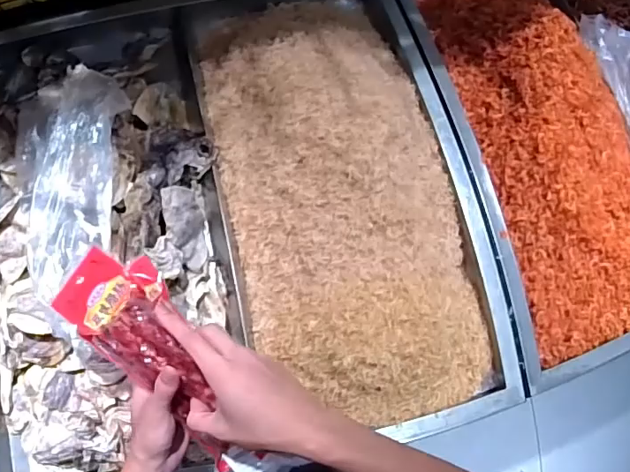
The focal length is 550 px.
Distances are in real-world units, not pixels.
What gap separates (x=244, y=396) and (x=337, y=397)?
1.068 feet

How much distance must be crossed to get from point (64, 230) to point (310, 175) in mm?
333

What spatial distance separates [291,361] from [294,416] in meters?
0.31

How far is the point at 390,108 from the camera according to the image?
77.4cm

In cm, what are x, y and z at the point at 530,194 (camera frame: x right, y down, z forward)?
(35.7, -6.0, 83.7)

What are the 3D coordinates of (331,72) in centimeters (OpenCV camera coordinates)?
(3.1, -23.2, 76.3)

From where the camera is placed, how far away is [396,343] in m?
0.71

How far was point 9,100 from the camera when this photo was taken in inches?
28.92

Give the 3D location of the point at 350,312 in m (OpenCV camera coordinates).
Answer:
(0.049, 0.099, 0.710)

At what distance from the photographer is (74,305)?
1.597 ft

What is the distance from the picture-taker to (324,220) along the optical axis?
74.1 centimetres

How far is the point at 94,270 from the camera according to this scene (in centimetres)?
48.2

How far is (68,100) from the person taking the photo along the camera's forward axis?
624 mm

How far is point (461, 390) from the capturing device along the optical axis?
0.77 metres

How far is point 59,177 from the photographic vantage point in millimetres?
598
